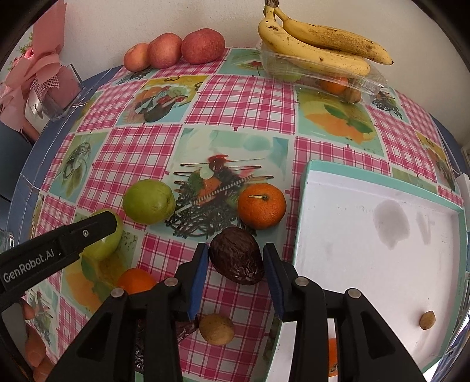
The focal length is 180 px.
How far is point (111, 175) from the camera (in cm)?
17.3
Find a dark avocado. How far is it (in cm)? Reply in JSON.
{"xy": [236, 260], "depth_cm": 11.0}
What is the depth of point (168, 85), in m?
0.218
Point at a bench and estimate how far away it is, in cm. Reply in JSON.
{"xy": [235, 97], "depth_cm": 19.3}
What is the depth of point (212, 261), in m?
0.120
